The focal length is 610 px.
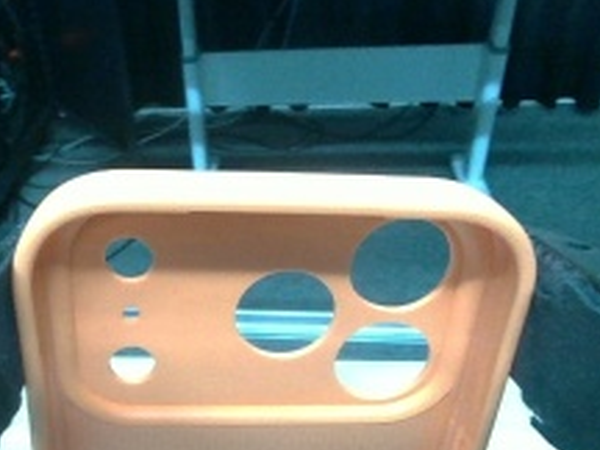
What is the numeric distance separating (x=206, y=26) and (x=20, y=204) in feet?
2.471

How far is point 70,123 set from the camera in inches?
81.22

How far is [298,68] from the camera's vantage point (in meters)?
1.590

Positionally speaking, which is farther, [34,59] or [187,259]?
[34,59]

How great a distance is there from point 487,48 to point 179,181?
5.237ft

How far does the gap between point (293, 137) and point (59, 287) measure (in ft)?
6.285

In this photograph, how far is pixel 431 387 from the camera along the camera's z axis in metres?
0.102

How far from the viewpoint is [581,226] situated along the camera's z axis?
1631 mm

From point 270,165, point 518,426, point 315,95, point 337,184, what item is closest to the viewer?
point 337,184

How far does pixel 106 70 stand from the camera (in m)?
1.538

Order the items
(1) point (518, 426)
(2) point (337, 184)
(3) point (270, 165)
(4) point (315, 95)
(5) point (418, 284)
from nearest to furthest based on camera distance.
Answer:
(2) point (337, 184) < (1) point (518, 426) < (5) point (418, 284) < (4) point (315, 95) < (3) point (270, 165)

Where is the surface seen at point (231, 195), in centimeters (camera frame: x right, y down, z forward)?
(-0.9, -0.4, 7.8)

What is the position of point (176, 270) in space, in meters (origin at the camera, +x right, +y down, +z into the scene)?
(-0.018, 0.007, 0.088)

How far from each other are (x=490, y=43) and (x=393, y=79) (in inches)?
9.38

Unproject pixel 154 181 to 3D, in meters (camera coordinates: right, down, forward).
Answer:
(-0.019, -0.006, 0.078)

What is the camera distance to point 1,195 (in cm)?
155.5

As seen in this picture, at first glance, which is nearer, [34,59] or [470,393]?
[470,393]

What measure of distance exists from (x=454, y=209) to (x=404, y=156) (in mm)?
1824

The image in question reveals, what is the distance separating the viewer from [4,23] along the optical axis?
1748 millimetres

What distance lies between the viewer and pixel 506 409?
385mm

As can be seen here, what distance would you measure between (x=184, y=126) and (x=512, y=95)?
1.100 metres

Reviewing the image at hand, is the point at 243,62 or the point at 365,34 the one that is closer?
the point at 243,62

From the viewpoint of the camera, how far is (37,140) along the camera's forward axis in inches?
72.97
